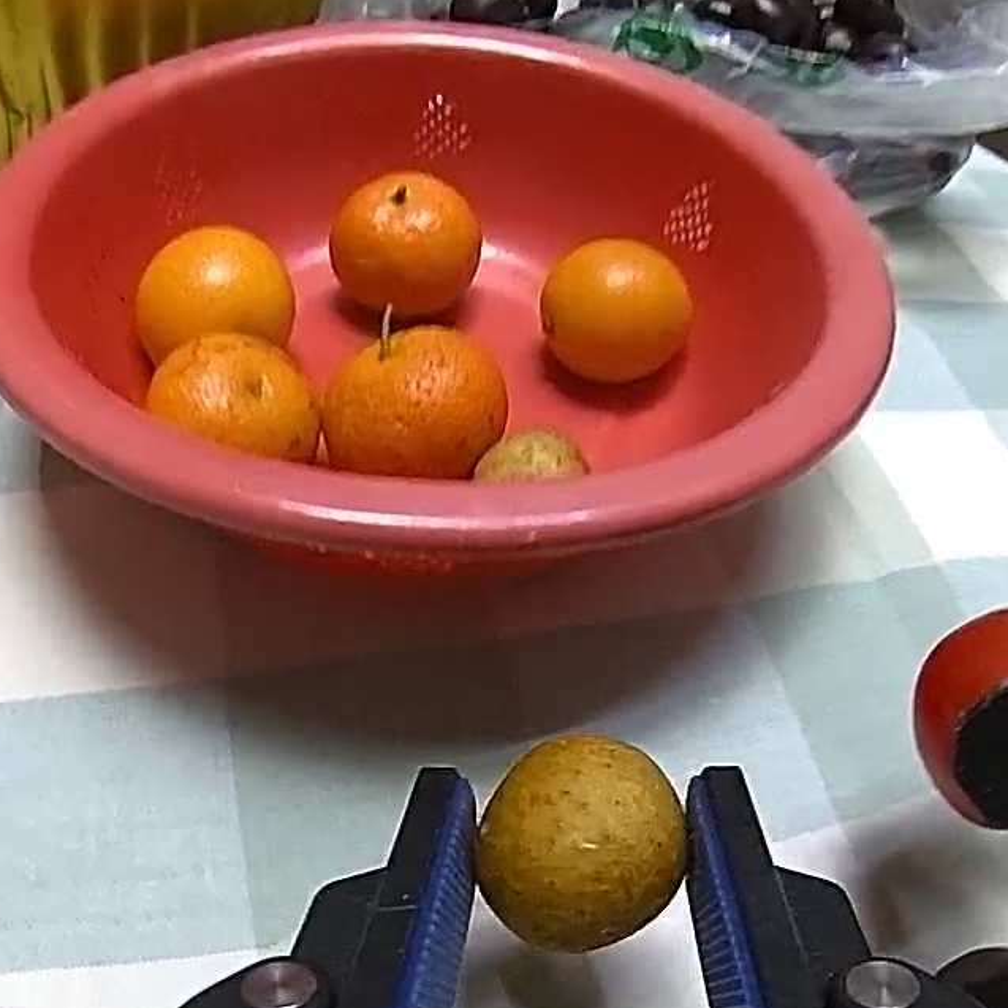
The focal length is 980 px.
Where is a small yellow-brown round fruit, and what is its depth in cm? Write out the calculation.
Position in the image: (586, 826)
Edges: (486, 899), (672, 787)
Span in the image = sqrt((672 - 486)^2 + (899 - 787)^2) = 217 px
True span ≈ 2.6 cm
Distance = focal length * true span / span in the image = 980 * 2.6 / 217 = 11.7 cm
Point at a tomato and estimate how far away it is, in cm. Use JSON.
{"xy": [999, 648], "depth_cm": 12.6}
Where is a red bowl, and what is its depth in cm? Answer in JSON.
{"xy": [559, 141], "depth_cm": 26.1}
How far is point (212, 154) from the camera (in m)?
0.231
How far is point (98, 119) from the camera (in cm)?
19.8
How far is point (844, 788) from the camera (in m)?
0.182
